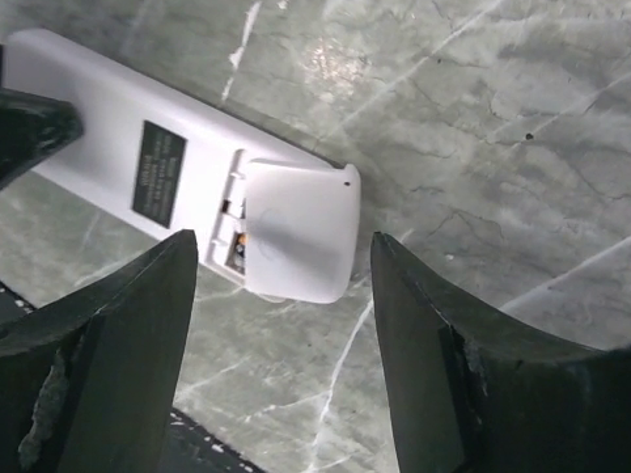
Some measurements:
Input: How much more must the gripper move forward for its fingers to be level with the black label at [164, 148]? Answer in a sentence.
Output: Along the gripper's pointing direction, the black label at [164, 148] lies ahead of the fingertips by 36 mm.
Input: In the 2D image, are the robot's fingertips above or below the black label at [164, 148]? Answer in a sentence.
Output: In the 2D image, the robot's fingertips are below the black label at [164, 148].
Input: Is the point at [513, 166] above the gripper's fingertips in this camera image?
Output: Yes.
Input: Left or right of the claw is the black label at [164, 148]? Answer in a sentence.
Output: To bring the tool in line with the black label at [164, 148], nudge it left.
